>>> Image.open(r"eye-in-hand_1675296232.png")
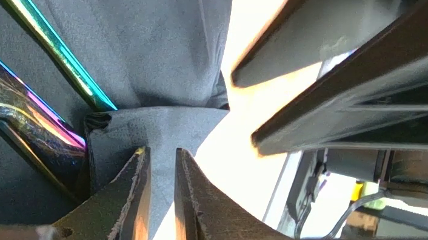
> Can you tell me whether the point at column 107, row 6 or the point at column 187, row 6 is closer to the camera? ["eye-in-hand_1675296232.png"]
The point at column 107, row 6
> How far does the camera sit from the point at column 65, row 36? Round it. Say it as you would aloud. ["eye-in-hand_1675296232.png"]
Eleven centimetres
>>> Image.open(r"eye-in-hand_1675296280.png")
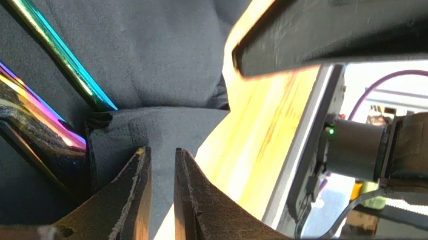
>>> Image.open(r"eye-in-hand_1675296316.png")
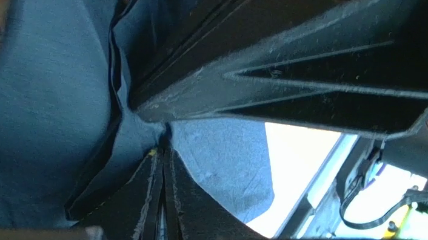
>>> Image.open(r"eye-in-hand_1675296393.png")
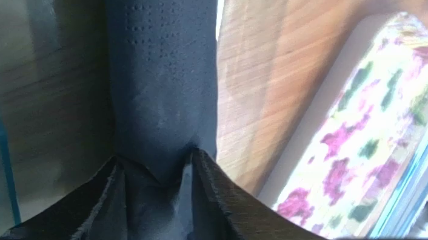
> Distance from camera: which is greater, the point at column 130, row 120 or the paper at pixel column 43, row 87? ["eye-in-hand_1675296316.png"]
The point at column 130, row 120
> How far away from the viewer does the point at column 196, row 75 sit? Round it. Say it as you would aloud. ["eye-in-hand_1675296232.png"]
Eighteen centimetres
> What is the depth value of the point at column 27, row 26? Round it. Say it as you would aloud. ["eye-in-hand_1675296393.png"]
Ten centimetres
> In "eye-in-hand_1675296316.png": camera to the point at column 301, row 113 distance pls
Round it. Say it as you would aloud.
Twelve centimetres
